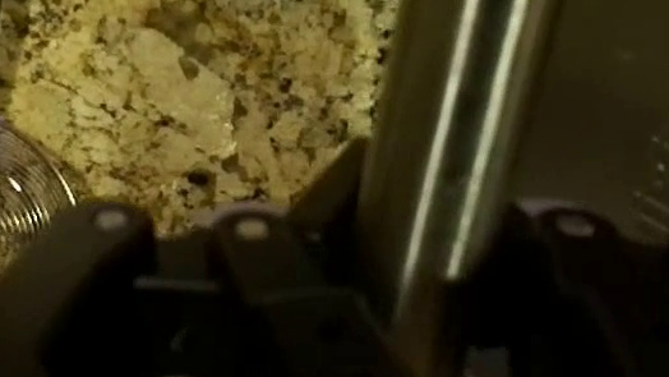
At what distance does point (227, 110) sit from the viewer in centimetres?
43.7

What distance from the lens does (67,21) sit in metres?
0.410

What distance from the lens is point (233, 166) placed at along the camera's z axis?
0.451 meters

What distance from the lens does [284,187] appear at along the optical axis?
0.458 m

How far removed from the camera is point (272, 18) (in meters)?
0.418

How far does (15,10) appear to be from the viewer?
1.331 feet

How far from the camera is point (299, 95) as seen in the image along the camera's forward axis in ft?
1.432

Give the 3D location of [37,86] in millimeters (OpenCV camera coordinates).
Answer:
(-139, -47, 423)

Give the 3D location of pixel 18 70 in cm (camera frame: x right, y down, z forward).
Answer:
(-14.7, -5.4, 41.9)

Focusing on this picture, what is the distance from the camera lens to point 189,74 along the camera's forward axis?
42.7cm

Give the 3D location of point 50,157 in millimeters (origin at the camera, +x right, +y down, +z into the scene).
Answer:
(-137, -14, 440)

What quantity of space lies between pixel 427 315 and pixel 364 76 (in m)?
0.306

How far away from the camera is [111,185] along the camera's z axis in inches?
17.73
